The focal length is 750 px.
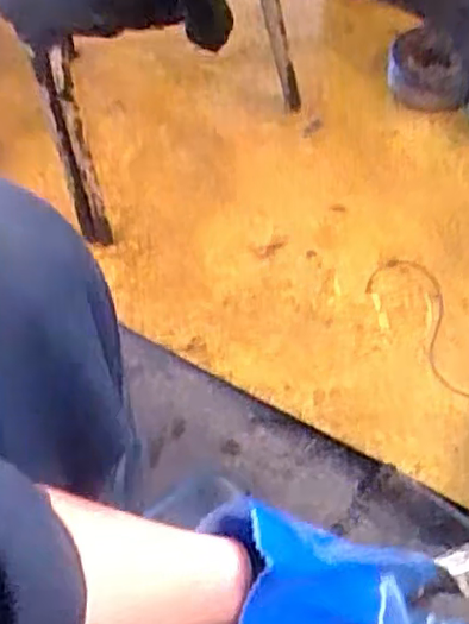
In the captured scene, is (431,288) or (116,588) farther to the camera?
(431,288)

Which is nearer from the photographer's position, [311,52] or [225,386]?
[225,386]

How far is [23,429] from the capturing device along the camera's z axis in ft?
1.18

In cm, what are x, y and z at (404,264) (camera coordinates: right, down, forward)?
(20.1, -5.5, 88.5)

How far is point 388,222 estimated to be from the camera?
3.010 feet

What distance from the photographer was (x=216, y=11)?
95.4cm

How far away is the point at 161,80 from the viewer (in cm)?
110.4

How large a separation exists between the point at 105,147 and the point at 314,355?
44.0 centimetres

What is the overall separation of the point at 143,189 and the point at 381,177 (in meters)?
0.29

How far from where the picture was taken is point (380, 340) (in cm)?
82.1

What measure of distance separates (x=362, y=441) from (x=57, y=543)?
0.50 m

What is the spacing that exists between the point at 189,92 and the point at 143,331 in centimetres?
37.6

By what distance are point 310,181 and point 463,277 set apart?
23.2 centimetres

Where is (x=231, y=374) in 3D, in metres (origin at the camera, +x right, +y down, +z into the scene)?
(-0.002, 0.071, 0.827)

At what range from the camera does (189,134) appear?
3.384 ft

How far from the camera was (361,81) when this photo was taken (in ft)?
3.64

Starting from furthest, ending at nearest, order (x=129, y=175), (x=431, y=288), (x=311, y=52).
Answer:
(x=311, y=52) > (x=129, y=175) > (x=431, y=288)

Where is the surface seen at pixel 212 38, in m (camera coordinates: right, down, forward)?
(-0.020, -0.333, 1.020)

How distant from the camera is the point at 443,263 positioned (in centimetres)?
88.3

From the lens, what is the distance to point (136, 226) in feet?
3.15

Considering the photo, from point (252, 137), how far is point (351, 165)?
0.13 m

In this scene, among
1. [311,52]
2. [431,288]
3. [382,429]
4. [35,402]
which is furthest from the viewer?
[311,52]

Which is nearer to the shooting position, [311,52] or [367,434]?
[367,434]
